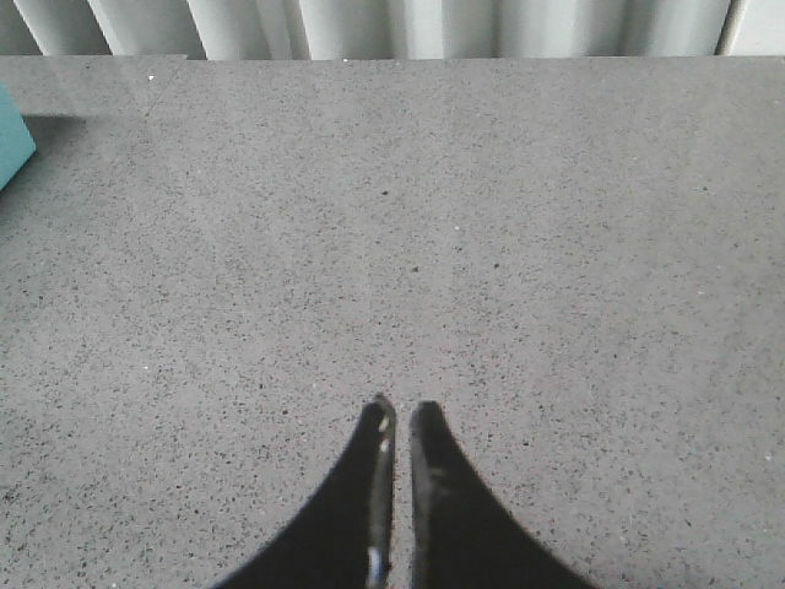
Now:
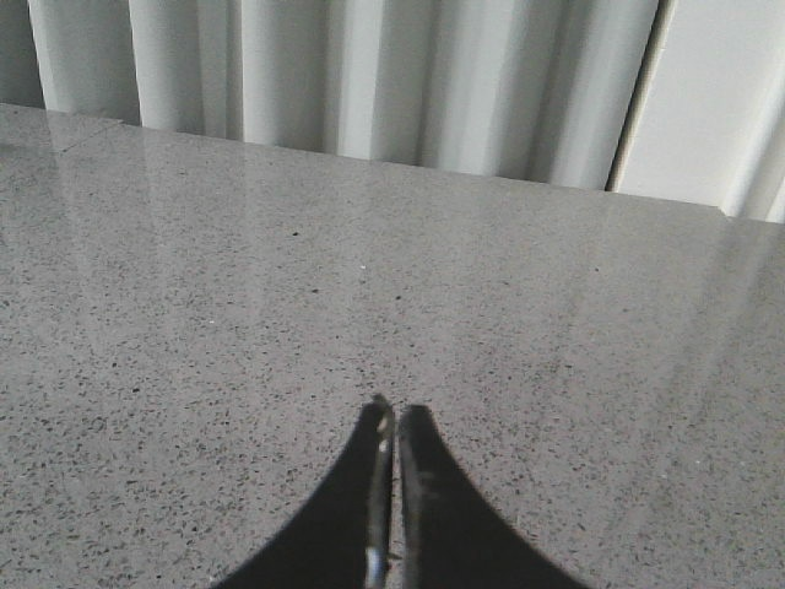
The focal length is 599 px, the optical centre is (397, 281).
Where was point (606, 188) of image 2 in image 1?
[717, 49]
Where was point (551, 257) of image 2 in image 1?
[654, 177]
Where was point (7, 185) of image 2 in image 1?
[112, 176]
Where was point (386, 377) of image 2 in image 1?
[496, 370]
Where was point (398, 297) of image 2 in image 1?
[496, 265]
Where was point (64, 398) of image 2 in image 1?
[231, 428]
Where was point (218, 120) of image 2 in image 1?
[280, 37]
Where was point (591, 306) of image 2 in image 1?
[699, 244]
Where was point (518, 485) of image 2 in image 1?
[628, 483]
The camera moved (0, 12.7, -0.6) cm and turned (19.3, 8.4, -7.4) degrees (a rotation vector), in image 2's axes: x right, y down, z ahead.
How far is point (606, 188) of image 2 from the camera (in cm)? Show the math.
In image 1: (717, 49)
Lens distortion: small
With the camera's turn undone = (717, 49) rotated by (-19.3, -8.4, 7.4) degrees = (609, 301)
Parallax in y = 301 − 188 = 113 px
Pixels from centre = 301 − 281 = 20 px
Depth = (focal length × move down − pixels from centre × move ahead) / parallax = (599 × 12.7 − 20 × (-0.6)) / 113 = (7607.3 − (-12)) / 113 = 7619.3 / 113 = 67.4 cm
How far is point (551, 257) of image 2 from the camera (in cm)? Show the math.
In image 1: (654, 177)
Lens distortion: small
With the camera's turn undone = (654, 177) rotated by (-19.3, -8.4, 7.4) degrees = (554, 408)
Parallax in y = 408 − 257 = 151 px
Pixels from centre = 408 − 281 = 127 px
Depth = (focal length × move down − pixels from centre × move ahead) / parallax = (599 × 12.7 − 127 × (-0.6)) / 151 = (7607.3 − (-76.2)) / 151 = 7683.5 / 151 = 50.9 cm
